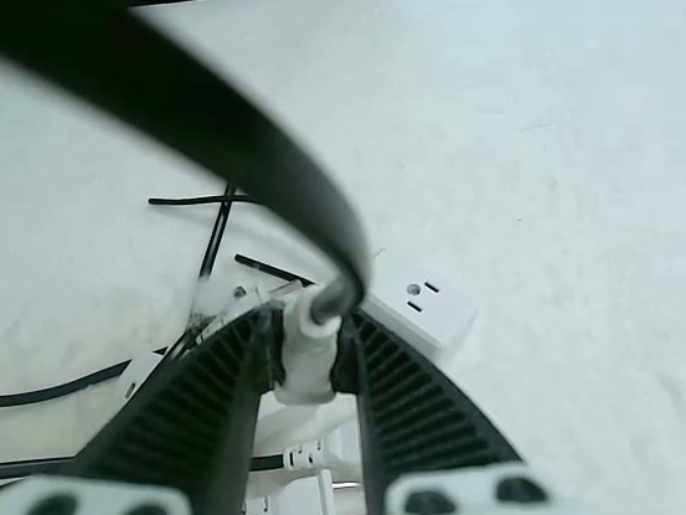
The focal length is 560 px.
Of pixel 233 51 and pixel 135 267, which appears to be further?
pixel 233 51

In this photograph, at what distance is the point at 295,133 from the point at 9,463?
21.0cm

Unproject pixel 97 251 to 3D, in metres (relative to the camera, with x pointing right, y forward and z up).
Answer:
(-0.127, 0.290, 0.003)

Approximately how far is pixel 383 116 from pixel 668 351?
183 mm

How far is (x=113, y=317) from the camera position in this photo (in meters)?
0.266

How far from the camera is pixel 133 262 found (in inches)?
11.13

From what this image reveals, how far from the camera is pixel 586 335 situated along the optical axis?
0.763 feet

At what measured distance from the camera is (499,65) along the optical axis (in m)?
0.327

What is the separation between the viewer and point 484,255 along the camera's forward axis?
0.259 m

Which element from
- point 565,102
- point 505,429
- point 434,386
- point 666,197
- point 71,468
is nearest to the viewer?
point 71,468

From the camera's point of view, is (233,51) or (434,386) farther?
(233,51)

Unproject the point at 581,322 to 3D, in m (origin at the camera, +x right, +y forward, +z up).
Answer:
(0.099, 0.236, -0.027)

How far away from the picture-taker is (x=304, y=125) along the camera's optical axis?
0.321 m

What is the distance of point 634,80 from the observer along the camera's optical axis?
30.7cm

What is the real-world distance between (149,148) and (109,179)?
2.9 cm

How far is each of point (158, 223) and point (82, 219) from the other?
0.147 feet

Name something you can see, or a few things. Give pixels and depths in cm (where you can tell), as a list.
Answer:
- black cord [178, 94]
- white outlet socket [423, 308]: 22.6 cm
- white two-prong plug [299, 362]: 12.5 cm

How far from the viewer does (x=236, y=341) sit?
0.116 meters
